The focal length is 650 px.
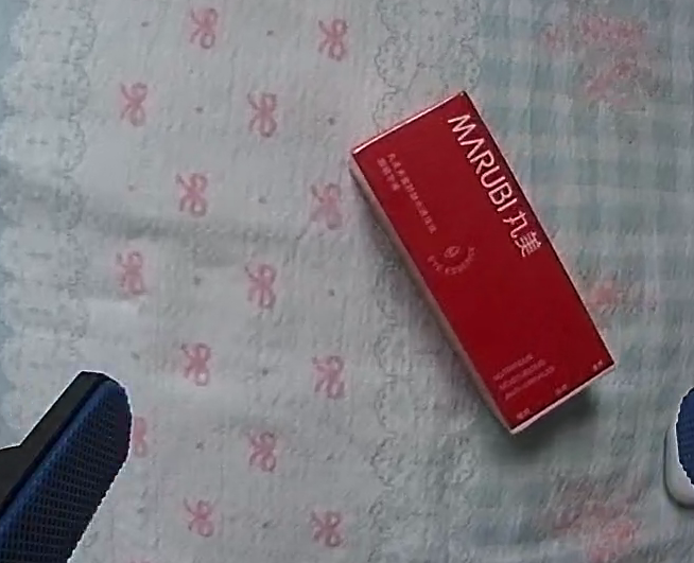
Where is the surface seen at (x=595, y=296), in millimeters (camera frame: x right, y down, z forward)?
(94, 7, 236)

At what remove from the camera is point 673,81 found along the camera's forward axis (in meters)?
0.23

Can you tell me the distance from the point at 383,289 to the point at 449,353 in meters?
0.03

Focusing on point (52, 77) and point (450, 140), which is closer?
point (450, 140)

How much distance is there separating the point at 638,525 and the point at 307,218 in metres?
0.18

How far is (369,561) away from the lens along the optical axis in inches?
9.43

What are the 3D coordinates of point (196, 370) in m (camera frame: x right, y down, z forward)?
(-0.055, 0.033, 0.233)

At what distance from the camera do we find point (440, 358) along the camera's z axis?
0.783ft

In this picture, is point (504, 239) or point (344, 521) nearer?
point (504, 239)

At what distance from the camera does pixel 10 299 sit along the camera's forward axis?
0.23 meters

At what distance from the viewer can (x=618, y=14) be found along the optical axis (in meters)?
0.23

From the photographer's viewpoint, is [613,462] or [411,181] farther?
[613,462]

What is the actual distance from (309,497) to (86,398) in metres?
0.15

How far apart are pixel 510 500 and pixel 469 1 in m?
0.19

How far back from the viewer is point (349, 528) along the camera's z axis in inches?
9.40

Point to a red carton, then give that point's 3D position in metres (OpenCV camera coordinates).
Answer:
(482, 274), at (0.041, -0.002, 0.198)

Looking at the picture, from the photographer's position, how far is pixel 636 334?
0.24 metres

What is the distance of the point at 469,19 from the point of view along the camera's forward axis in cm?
23.0
